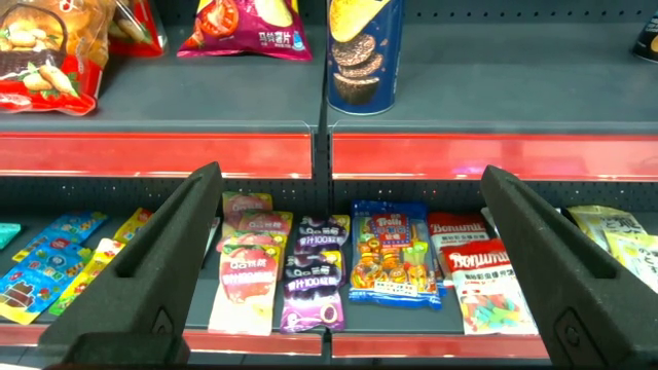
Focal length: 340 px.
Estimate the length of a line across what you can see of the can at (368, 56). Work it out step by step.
Physical size ≈ 6.2 cm
Endpoints: (327, 55), (398, 58)
Size in the image = √((398 - 327)² + (58 - 55)²) = 71 px
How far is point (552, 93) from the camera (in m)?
0.351
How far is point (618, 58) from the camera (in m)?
0.416
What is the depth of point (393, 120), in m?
0.308
